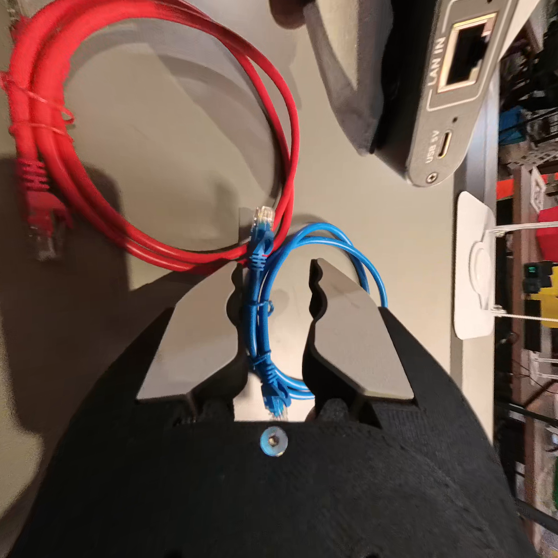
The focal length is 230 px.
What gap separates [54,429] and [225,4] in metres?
0.263

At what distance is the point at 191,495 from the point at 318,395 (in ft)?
0.147

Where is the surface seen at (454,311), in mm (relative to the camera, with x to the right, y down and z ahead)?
(256, 47, 341)

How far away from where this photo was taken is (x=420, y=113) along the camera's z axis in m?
0.075

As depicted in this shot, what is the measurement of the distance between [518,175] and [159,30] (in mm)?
1761

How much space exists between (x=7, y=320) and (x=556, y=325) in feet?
6.737

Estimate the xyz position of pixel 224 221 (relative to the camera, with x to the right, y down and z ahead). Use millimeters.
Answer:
(-36, -38, 154)

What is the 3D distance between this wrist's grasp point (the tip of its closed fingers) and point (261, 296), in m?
0.025

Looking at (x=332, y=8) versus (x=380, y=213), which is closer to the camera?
(x=332, y=8)

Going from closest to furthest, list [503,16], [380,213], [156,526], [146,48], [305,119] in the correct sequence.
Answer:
[156,526], [503,16], [146,48], [305,119], [380,213]

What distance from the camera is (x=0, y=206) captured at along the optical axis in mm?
99

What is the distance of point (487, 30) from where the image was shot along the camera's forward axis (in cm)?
6.4

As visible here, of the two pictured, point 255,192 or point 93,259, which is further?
point 255,192

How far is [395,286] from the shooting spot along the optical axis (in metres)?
0.264

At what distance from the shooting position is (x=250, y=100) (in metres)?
0.164

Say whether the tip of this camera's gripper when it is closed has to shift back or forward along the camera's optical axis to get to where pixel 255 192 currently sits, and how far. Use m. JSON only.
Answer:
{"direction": "forward", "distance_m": 0.022}

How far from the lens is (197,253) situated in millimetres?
131

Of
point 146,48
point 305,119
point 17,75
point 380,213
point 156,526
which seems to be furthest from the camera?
point 380,213

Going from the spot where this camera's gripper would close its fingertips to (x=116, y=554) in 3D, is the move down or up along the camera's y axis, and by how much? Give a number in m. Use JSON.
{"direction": "down", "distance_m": 0.052}

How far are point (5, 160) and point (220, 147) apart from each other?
0.330 ft

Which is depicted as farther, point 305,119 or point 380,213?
point 380,213

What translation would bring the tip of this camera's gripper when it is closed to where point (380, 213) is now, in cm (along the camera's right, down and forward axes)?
(10.8, -6.1, 10.4)

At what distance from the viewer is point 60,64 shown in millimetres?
94

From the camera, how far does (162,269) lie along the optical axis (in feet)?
0.438

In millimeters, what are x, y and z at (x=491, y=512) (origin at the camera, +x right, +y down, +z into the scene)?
(39, 43, 43)

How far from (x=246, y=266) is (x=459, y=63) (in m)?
0.125

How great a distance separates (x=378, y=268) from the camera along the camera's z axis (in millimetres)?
247
